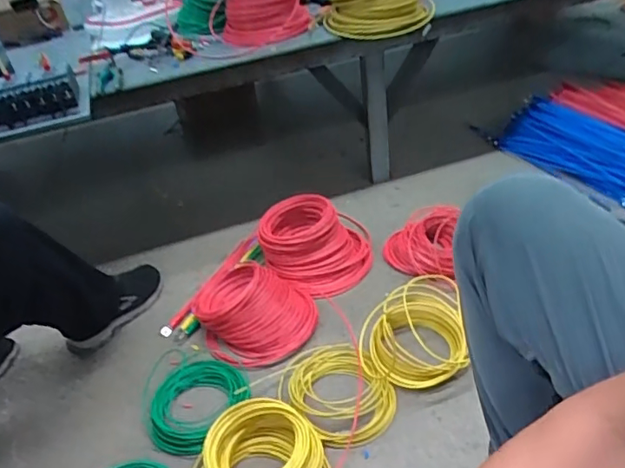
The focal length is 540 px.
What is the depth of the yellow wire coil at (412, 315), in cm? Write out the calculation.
Edge pixels: (415, 276), (415, 389)
Physical size ≈ 20.7 cm
Size in pixels = 389 - 276 = 113 px
Distance from the camera = focal length * physical size / size in pixels = 540 * 20.7 / 113 = 98.9 cm
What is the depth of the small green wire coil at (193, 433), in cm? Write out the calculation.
Edge pixels: (229, 364), (155, 446)
Physical size ≈ 20.1 cm
Size in pixels = sqrt((229 - 155)^2 + (446 - 364)^2) = 110 px
Distance from the camera = focal length * physical size / size in pixels = 540 * 20.1 / 110 = 98.7 cm
